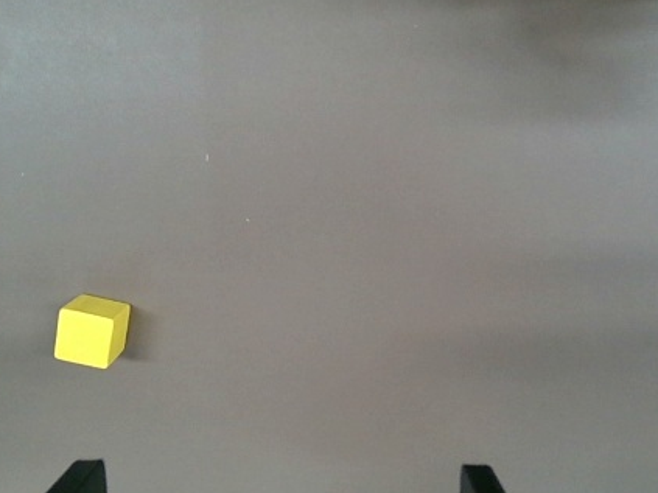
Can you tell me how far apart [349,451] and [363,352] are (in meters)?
0.110

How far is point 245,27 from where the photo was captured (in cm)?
52.9

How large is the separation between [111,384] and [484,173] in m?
0.419

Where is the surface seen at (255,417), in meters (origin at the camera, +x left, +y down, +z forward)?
(0.074, 0.174, 0.606)

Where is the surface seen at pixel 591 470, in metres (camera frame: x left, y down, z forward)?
(-0.272, 0.232, 0.614)

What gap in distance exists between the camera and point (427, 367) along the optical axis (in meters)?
0.593

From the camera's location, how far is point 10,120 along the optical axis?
21.54 inches

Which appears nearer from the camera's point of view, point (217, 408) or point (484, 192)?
point (484, 192)

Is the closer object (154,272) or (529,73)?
(529,73)

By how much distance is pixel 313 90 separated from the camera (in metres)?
0.540

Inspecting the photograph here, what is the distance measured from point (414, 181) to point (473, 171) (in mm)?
55

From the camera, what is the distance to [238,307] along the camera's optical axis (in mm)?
582

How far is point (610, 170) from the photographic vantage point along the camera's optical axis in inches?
21.70

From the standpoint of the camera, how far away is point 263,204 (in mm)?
561

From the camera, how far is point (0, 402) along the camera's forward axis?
605mm

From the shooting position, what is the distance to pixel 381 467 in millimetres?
616

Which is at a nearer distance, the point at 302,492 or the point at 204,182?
the point at 204,182

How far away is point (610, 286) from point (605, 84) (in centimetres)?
18.8

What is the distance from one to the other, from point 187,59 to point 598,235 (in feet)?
1.343

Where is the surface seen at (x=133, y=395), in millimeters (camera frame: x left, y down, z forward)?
(198, 151, 603)

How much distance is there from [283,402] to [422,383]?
14.0cm
